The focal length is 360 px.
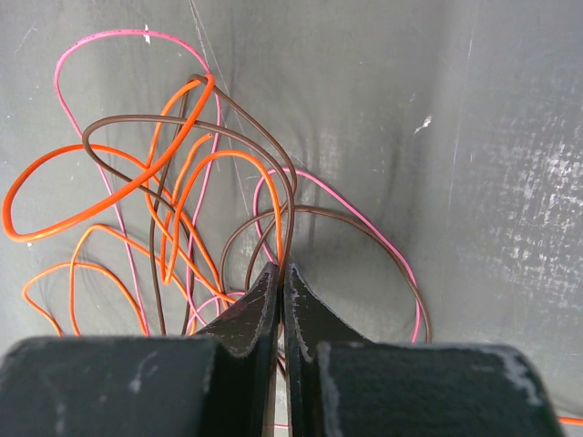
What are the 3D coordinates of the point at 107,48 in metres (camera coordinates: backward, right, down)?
(-0.152, -0.079, -0.074)

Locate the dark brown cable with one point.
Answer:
[290,196]

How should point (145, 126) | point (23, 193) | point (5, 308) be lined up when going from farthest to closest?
point (5, 308), point (23, 193), point (145, 126)

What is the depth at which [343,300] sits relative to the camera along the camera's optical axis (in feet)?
0.482

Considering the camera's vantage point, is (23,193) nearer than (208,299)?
No

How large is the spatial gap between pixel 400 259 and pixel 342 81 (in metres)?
0.067

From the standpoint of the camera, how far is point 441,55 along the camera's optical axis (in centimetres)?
10.6

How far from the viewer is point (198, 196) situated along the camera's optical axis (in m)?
0.158

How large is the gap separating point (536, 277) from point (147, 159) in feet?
0.526

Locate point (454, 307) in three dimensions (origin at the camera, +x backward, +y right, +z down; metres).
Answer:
(-0.130, 0.060, 0.031)

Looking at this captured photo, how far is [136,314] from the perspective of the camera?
0.667ft

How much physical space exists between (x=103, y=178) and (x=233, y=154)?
0.265 feet

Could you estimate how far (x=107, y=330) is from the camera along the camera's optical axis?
219 mm

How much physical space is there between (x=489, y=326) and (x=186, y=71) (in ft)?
0.491

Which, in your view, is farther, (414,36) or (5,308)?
(5,308)

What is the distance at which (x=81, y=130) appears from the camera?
6.81 inches

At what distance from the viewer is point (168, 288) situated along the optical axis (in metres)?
0.185

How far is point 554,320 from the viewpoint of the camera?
0.388ft
